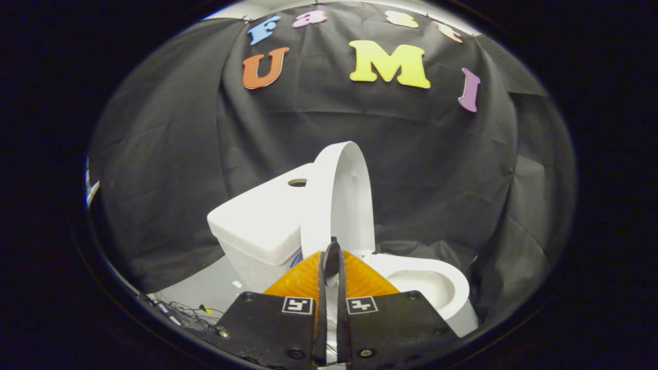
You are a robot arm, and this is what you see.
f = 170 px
The depth of the spot at pixel x=218, y=131 is 0.78 m.
From the spot at pixel x=298, y=158 to the spot at pixel x=218, y=131 it is 0.57 m.
The depth of the spot at pixel x=298, y=158 is 0.92 m.
The estimated depth of the spot at pixel x=215, y=112 from the camera is 0.71 m.
The photo places the spot at pixel x=200, y=226 at a depth of 0.81 m.
